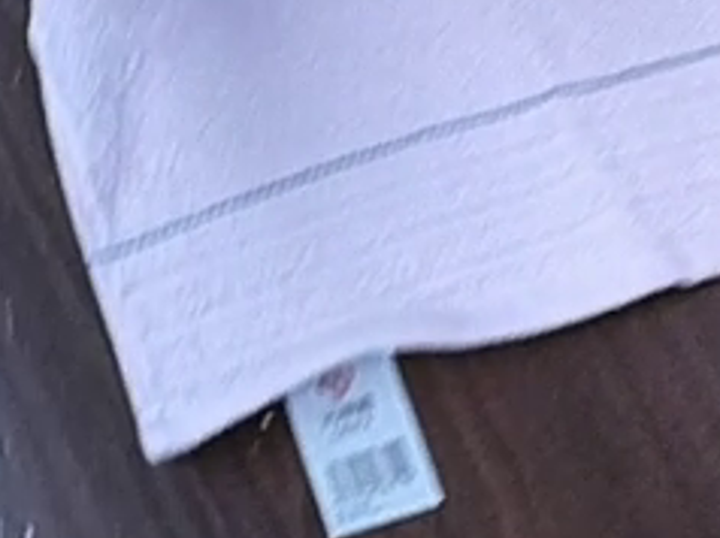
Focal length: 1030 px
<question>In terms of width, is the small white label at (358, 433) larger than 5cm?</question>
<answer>no</answer>
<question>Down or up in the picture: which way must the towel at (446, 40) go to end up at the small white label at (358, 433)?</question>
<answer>down</answer>
